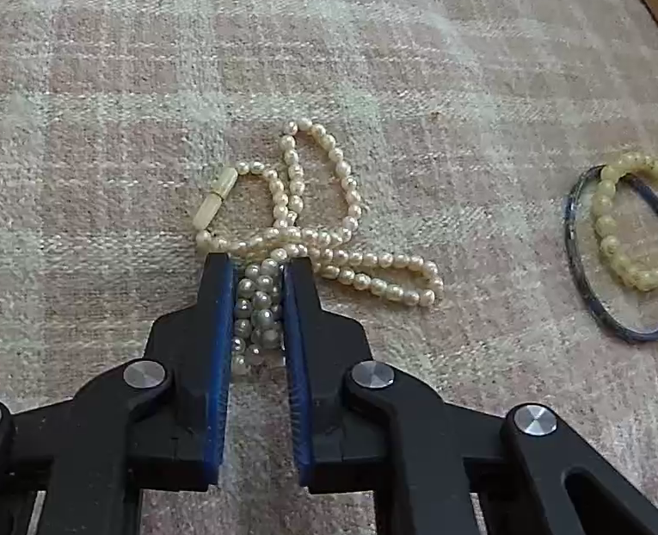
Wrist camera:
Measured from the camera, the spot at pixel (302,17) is 6 inches away.
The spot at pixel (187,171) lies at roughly 5 inches from the camera.
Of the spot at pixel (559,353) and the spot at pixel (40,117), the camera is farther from the spot at pixel (559,353).
